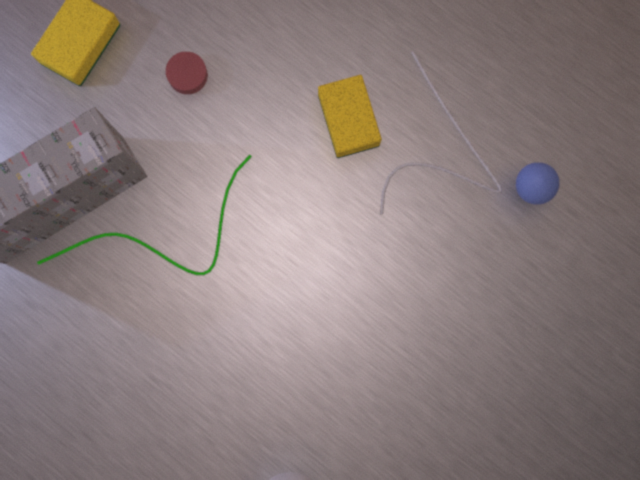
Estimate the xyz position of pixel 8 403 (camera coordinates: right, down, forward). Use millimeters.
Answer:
(-411, 215, 1003)

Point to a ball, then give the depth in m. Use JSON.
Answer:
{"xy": [537, 183], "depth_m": 0.991}

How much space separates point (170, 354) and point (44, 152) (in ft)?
1.006

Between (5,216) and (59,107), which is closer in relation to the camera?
(5,216)

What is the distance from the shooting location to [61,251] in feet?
3.363

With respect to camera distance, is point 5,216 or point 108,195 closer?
point 5,216

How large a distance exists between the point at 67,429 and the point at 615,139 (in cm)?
83.9

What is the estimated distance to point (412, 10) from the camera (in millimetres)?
1079

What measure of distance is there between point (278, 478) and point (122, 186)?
433mm

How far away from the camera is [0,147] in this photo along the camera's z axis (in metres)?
1.048

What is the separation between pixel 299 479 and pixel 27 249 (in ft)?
1.550

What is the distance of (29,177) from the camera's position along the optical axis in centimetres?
90.1

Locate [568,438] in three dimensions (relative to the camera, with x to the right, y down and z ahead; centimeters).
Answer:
(32.7, 26.2, 100.2)

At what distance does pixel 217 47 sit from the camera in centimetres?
107.0

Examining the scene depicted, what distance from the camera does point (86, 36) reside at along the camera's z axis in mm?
1032

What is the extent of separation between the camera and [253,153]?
41.34 inches

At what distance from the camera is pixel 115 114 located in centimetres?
105.6

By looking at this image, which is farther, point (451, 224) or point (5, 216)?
point (451, 224)
